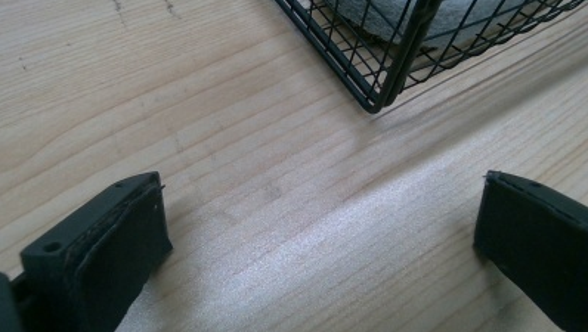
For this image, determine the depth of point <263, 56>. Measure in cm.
13.3
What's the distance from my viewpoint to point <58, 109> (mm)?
120
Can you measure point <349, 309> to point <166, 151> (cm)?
7.9
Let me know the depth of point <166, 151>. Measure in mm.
113
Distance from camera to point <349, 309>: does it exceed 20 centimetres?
no
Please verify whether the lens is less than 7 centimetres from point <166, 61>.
no
